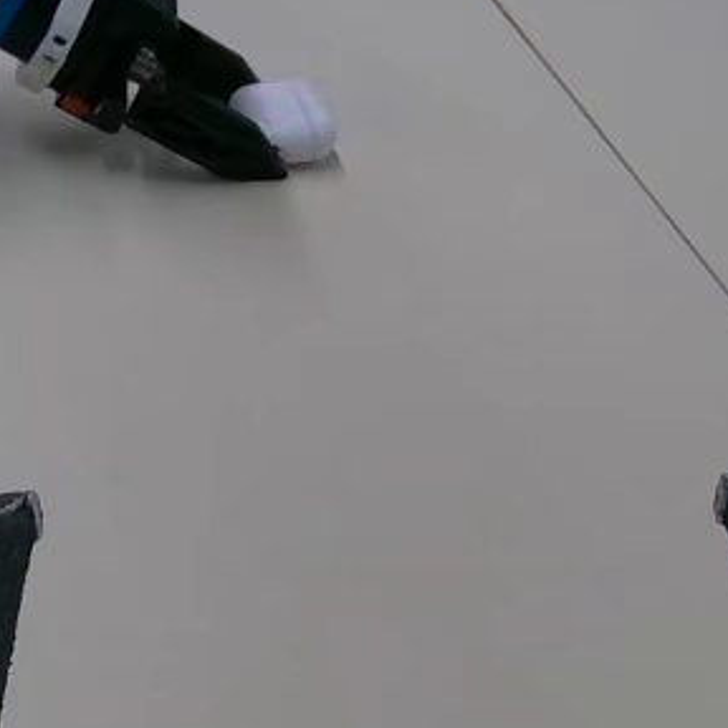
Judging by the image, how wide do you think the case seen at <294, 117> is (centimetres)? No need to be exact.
Roughly 5 centimetres.
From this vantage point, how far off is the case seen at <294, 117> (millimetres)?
Roughly 451 millimetres.
